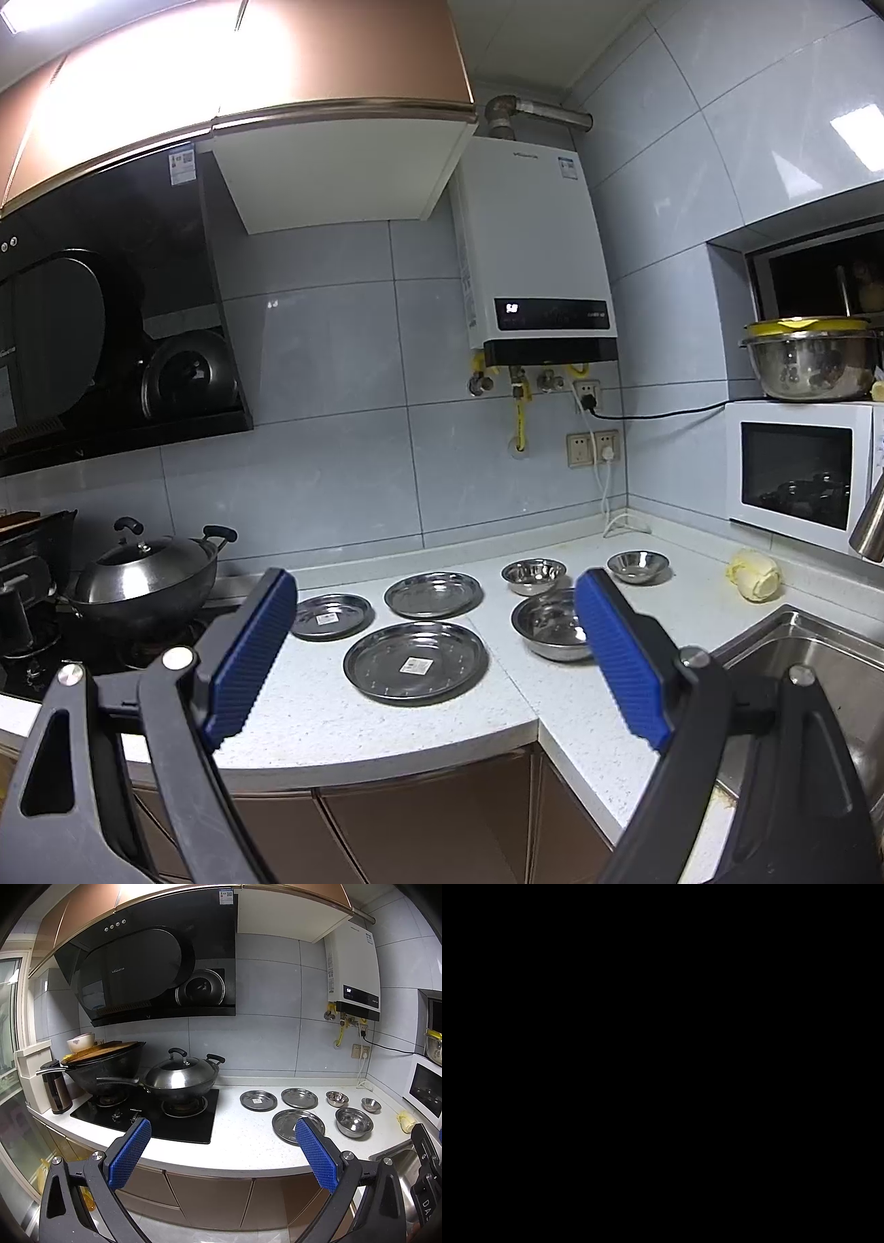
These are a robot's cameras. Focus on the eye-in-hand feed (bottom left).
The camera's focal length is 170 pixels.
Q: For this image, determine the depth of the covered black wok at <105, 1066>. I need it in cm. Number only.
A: 52.5
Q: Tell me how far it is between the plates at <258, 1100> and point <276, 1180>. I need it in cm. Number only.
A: 38.6
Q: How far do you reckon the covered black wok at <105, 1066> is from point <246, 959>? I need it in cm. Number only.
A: 78.8
